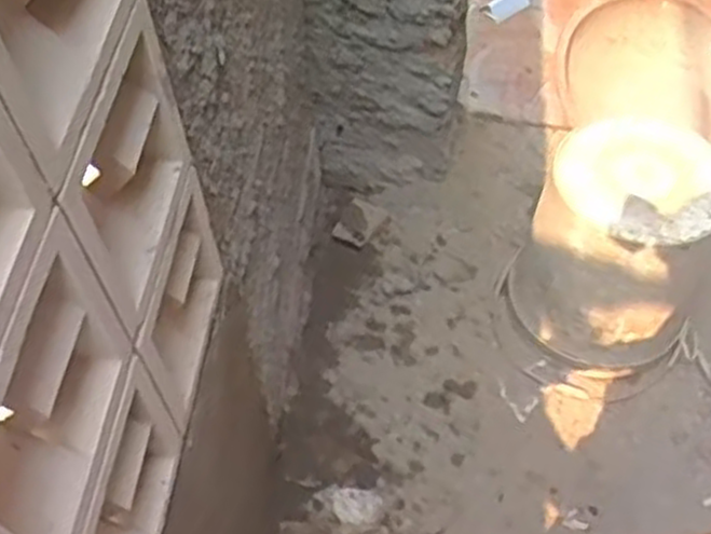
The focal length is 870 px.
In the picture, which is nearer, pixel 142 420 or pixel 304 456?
pixel 142 420

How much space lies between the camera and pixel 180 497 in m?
0.868

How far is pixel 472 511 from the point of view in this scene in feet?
4.543

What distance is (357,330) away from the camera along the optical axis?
156.7 centimetres

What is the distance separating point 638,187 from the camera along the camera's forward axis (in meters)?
1.265

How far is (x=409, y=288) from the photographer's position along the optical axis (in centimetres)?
159.5

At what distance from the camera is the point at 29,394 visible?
549mm

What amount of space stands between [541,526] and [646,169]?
1.872ft

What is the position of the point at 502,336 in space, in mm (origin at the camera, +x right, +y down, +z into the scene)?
(257, 121, 1540)

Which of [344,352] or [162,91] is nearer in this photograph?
[162,91]

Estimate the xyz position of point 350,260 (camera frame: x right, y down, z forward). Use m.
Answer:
(-0.010, -0.012, 1.628)

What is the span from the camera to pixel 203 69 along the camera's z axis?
0.821 m

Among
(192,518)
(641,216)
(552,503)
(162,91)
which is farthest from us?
(552,503)

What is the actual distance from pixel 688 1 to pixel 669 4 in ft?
0.364

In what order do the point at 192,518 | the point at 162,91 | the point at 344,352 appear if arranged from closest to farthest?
the point at 162,91 → the point at 192,518 → the point at 344,352

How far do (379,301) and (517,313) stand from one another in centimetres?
24.6

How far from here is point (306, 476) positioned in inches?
55.76

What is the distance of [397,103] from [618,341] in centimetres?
53.6

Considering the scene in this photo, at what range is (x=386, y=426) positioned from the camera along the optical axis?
4.794ft

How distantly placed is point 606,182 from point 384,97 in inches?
16.51

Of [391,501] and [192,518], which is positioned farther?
[391,501]

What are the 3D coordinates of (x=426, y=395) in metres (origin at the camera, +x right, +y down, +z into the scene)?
(0.120, 0.217, 1.478)

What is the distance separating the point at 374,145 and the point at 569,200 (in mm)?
453
